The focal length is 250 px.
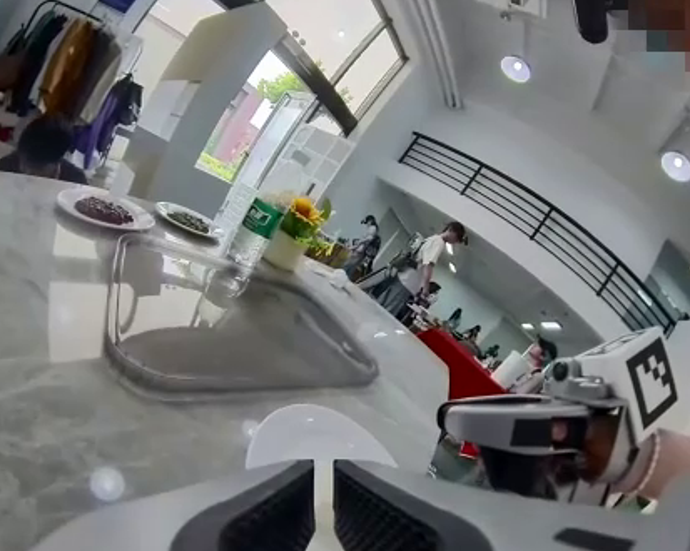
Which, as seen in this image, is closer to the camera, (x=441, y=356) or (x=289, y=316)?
(x=289, y=316)

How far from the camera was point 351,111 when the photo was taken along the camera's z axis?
433.2 centimetres

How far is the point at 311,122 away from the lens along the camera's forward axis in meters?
3.899

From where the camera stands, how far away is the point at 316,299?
0.526 meters

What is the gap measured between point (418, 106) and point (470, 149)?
1.347 m

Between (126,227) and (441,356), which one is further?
(441,356)

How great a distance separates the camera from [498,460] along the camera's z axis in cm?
14.6

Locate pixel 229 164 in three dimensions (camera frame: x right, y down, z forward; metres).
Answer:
(-1.788, -1.845, 3.760)

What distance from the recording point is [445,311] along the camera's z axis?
5.645 meters

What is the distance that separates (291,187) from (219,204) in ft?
5.699

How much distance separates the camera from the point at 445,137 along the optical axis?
16.063ft

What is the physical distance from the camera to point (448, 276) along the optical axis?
6.190 m

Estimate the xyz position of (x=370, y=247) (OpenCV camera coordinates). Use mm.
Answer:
(409, -455, 4171)

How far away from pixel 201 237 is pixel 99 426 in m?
0.415

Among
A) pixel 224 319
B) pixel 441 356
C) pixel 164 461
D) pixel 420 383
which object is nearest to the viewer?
pixel 164 461

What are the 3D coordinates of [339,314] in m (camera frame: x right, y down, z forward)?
(-0.011, 0.088, 0.560)

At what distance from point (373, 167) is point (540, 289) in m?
3.734

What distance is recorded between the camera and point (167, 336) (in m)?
0.183

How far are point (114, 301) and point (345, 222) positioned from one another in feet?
16.795

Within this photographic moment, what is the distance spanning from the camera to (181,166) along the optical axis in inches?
57.50

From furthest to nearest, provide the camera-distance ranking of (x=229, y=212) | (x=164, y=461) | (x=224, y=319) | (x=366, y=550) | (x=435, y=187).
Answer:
(x=435, y=187) > (x=229, y=212) > (x=224, y=319) > (x=164, y=461) > (x=366, y=550)

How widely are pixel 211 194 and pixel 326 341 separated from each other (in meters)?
1.848

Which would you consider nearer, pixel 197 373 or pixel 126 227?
pixel 197 373
